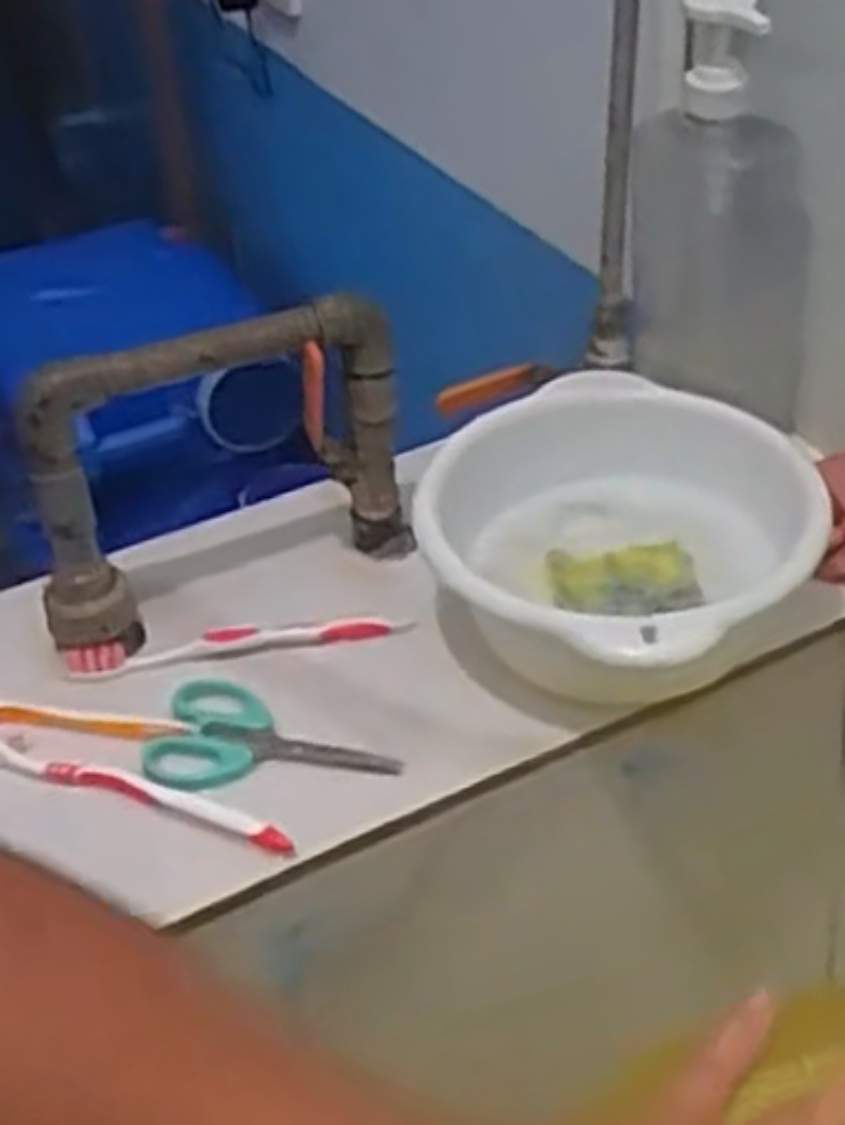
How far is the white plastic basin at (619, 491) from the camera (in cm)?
74.1
